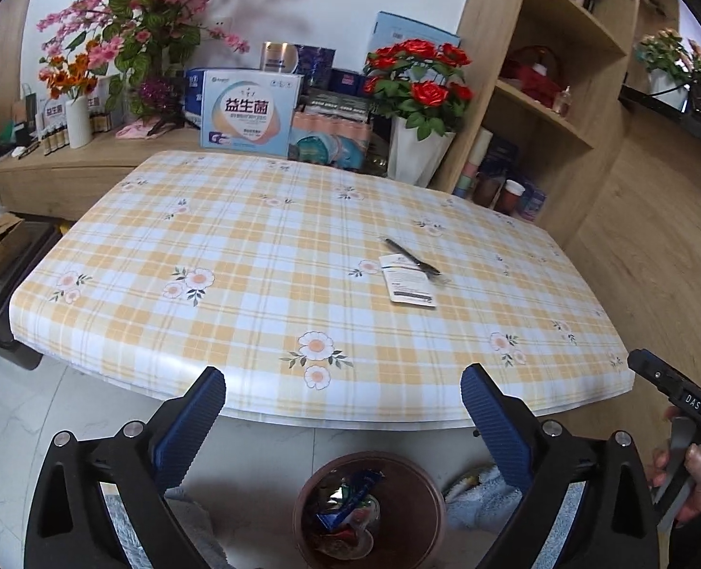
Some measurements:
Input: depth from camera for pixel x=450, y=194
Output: The z-distance from the camera to pixel x=450, y=194 is 29.7 inches.
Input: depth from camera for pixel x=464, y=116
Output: The z-distance from the camera to pixel x=464, y=116 is 25.7 inches.
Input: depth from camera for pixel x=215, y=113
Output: The z-distance from the camera to pixel x=215, y=113 is 25.7 inches.
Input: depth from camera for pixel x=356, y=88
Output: The z-distance from the camera to pixel x=356, y=88 is 30.4 inches.
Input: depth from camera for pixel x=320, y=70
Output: The z-distance from the camera to pixel x=320, y=70 is 26.9 inches.
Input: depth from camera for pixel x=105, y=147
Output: The z-distance from the camera to pixel x=105, y=147 is 25.6 inches.
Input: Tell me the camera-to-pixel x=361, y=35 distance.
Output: Pixel x=361, y=35 sits 28.2 inches from the camera.
